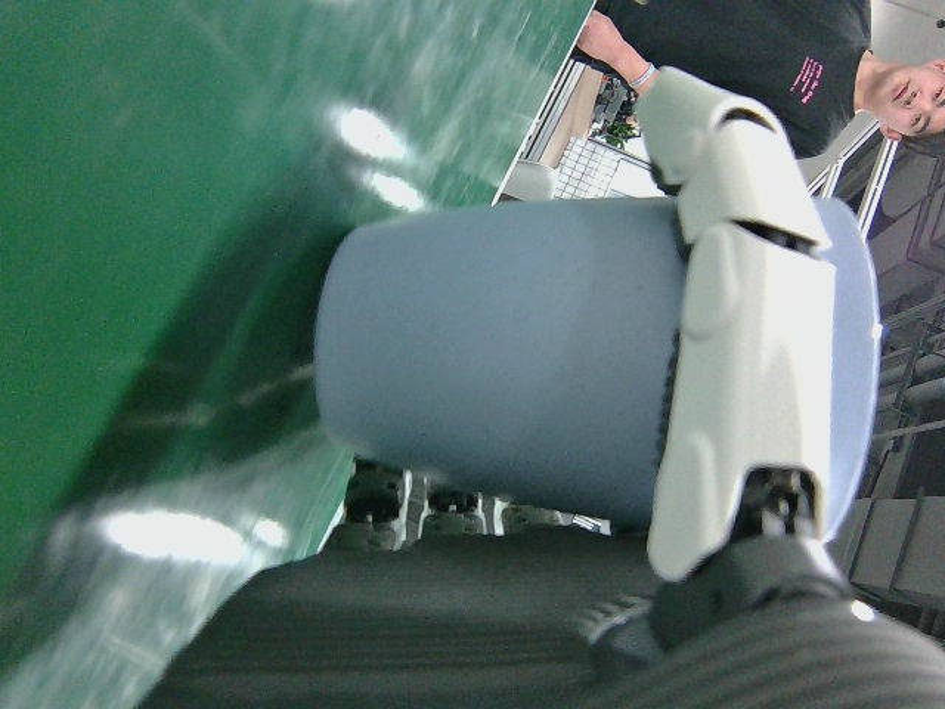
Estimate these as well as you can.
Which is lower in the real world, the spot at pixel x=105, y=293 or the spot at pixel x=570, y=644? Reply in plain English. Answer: The spot at pixel x=105, y=293 is lower.
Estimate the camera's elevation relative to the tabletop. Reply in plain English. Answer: The camera is at 0.050 metres.
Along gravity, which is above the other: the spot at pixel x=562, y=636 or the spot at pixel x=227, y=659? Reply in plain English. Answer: It's the spot at pixel x=562, y=636.
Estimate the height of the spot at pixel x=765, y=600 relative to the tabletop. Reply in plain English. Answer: It's 0.080 metres up.
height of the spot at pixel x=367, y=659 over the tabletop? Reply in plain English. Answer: Its height is 0.046 metres.
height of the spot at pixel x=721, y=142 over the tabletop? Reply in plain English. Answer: It's 0.060 metres up.
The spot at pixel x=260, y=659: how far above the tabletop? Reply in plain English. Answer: It's 0.034 metres up.
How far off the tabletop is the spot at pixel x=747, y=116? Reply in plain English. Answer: Its height is 0.063 metres.
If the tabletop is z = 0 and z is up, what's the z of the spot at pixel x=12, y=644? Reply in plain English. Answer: Its height is 0.000 metres.
